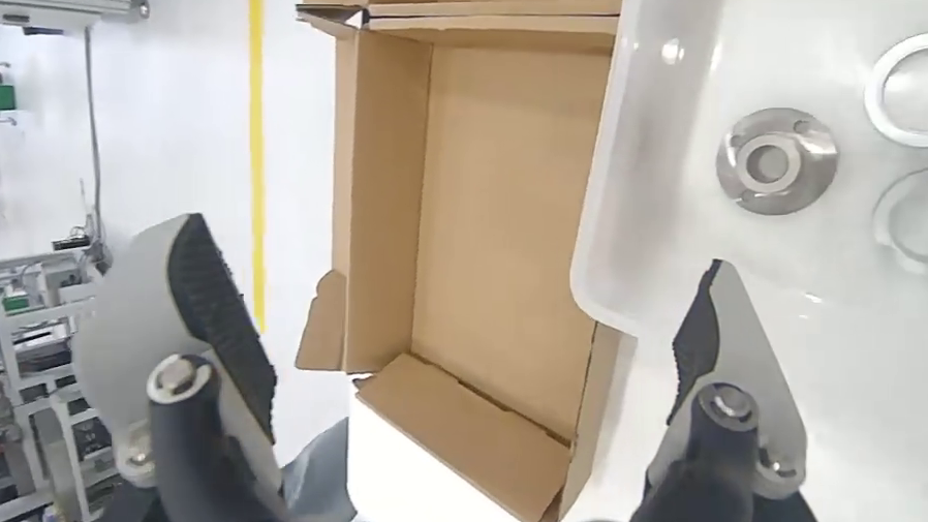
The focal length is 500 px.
Q: Gust hitting the flange on its outward-facing side: would it move left or right in the photo?
A: left
Q: Which side should I shove the flange from, right or left, so it slides out of the frame across the closer side edge?
A: left
